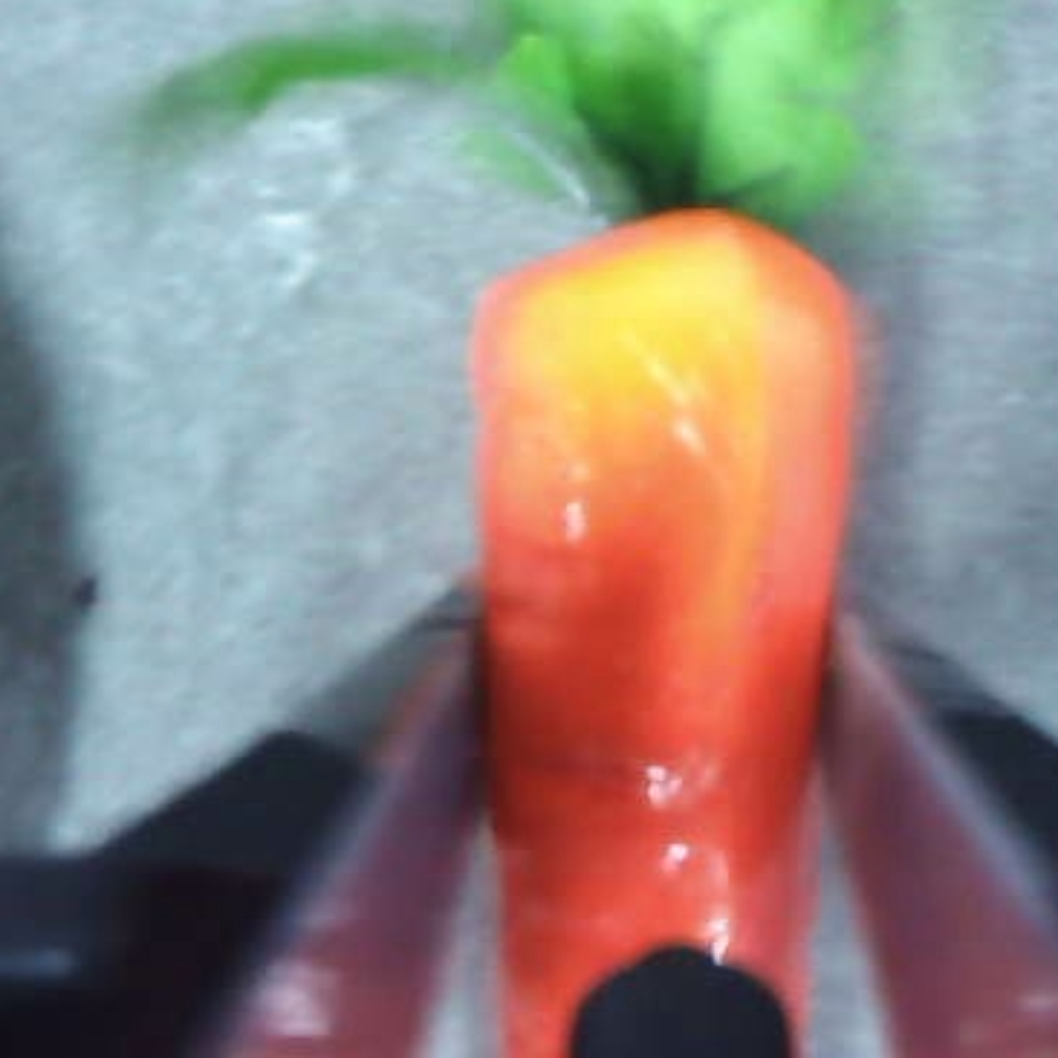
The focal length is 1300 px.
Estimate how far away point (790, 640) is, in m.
0.12
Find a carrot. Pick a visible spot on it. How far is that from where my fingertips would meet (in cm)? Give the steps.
Where the fingertips would meet: pixel (657, 611), depth ≈ 13.4 cm
Carrot: pixel (657, 625), depth ≈ 11.4 cm
Forward = object depth - fingertip depth = 11.4 - 13.4 = -2.0 cm
Right of the fingertips ≈ 0.0 cm
Down from the fingertips ≈ -0.3 cm
Straight-line distance = √(forward² + right² + down²) = √((-2.0)² + 0.0² + (-0.3)²) = 2.0 cm
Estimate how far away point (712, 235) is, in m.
0.12
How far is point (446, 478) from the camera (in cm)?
15.4
